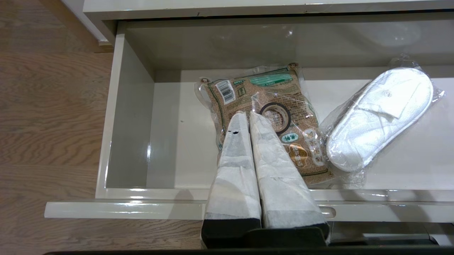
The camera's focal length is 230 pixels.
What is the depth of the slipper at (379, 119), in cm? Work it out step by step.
Physical size ≈ 10.6 cm
Edges: (358, 95), (395, 136)
Size in pixels = sqrt((395 - 358)^2 + (136 - 95)^2) = 55 px
Depth = focal length * physical size / size in pixels = 230 * 10.6 / 55 = 44.3 cm
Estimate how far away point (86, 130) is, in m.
0.949
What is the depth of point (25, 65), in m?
1.052
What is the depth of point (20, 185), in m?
0.930
